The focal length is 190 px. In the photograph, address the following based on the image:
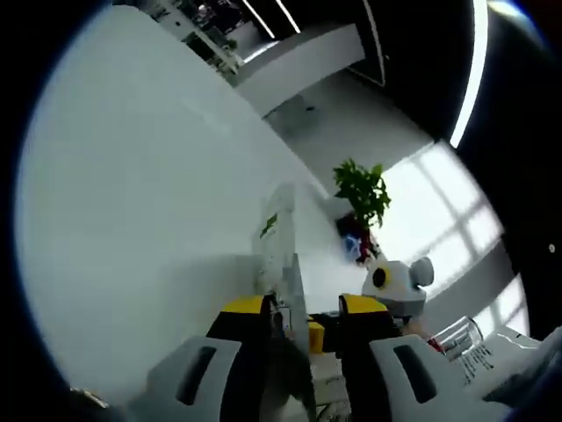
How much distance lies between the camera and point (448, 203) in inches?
72.59

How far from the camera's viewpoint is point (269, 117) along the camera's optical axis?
3.016m

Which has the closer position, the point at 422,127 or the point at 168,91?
the point at 168,91

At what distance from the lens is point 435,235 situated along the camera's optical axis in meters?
1.861

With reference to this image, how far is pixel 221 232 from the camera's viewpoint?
177 mm

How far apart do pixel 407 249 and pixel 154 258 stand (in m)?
2.378

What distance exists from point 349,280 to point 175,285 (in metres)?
0.521

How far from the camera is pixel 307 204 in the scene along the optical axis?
2.070 feet

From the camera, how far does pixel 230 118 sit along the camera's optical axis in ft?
1.356

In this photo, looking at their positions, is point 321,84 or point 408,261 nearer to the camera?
point 408,261

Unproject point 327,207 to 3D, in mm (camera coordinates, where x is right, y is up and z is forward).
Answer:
(140, 49, 915)

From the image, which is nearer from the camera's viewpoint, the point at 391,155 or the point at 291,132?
the point at 391,155

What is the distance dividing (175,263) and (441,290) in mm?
2579

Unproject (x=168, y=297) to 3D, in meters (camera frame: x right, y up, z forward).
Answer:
(-0.084, -0.051, 0.089)

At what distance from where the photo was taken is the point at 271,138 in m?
0.786

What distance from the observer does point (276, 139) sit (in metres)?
0.883

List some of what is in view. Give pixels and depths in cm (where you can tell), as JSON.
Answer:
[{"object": "sachet", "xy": [280, 254]}, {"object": "green potted plant", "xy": [360, 188], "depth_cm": 86.3}]

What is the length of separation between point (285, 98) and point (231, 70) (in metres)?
1.041
